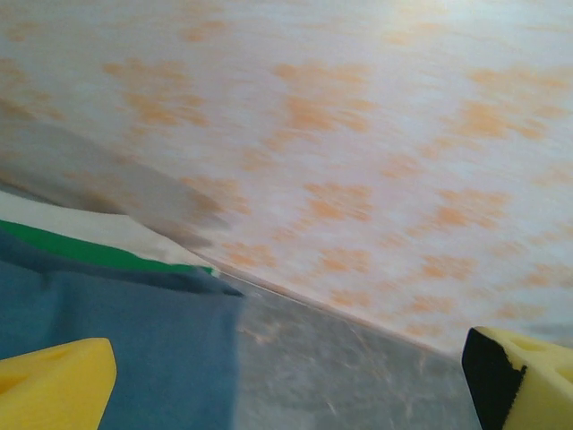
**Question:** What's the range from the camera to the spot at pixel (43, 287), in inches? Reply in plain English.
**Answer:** The spot at pixel (43, 287) lies at roughly 7.6 in from the camera.

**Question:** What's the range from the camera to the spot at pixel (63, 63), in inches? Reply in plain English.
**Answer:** The spot at pixel (63, 63) lies at roughly 7.4 in from the camera.

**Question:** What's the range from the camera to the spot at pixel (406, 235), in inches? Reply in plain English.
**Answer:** The spot at pixel (406, 235) lies at roughly 11.4 in from the camera.

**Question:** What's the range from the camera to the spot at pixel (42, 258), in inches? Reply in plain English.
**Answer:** The spot at pixel (42, 258) lies at roughly 8.3 in from the camera.

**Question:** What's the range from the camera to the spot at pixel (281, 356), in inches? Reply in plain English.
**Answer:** The spot at pixel (281, 356) lies at roughly 14.6 in from the camera.

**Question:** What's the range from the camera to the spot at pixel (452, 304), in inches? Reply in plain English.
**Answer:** The spot at pixel (452, 304) lies at roughly 15.5 in from the camera.

